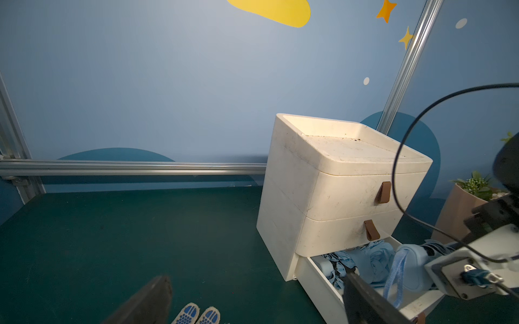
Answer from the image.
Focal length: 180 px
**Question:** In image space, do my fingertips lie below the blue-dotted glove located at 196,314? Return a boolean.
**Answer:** false

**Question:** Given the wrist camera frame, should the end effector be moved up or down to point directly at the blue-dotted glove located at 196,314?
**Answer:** down

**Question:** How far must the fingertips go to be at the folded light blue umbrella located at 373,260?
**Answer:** 35.8 cm

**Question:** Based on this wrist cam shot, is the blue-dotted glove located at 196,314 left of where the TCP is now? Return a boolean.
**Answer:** true

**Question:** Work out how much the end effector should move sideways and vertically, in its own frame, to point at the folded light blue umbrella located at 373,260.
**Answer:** right by 22.8 cm and down by 20.8 cm

